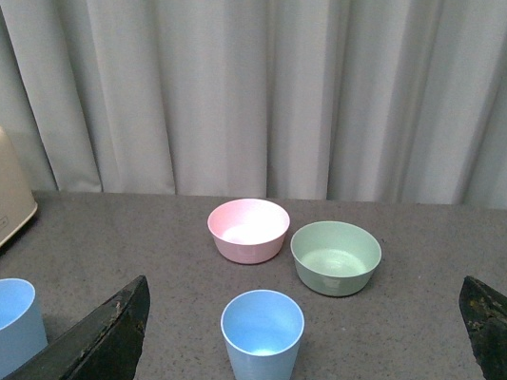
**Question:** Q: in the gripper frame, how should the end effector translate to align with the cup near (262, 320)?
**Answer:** left: 13 millimetres, down: 235 millimetres

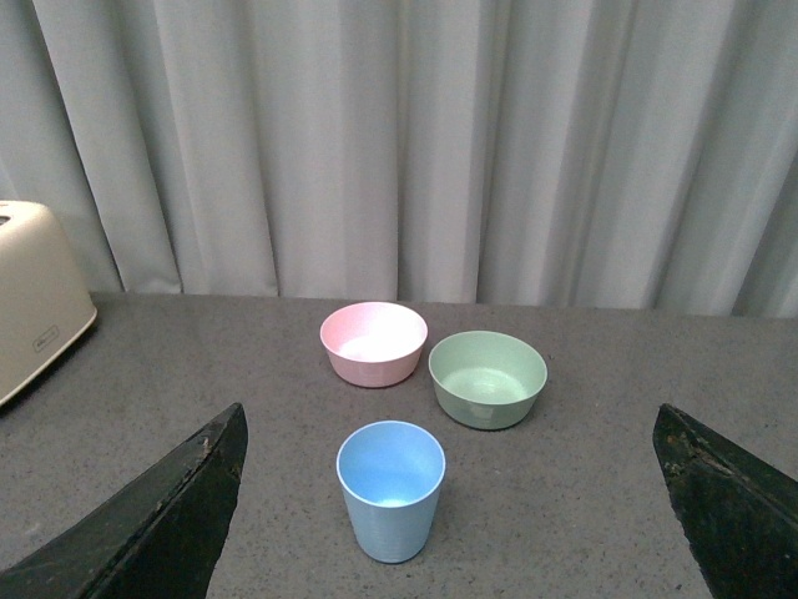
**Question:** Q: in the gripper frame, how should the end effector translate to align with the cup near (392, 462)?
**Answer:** left: 15 millimetres, down: 237 millimetres

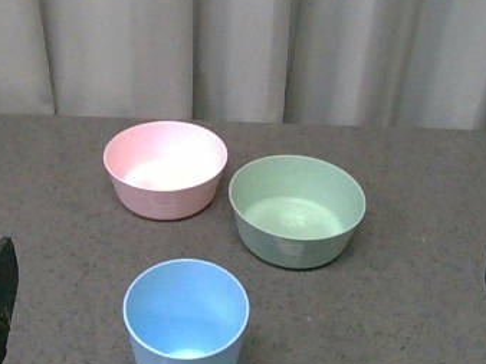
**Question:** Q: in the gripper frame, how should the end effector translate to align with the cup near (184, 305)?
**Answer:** left: 15 millimetres, down: 235 millimetres

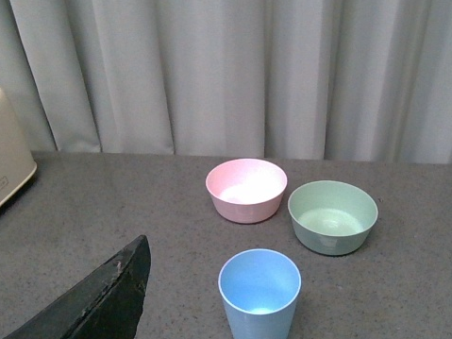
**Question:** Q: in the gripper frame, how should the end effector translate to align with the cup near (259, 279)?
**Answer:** left: 15 millimetres, down: 236 millimetres

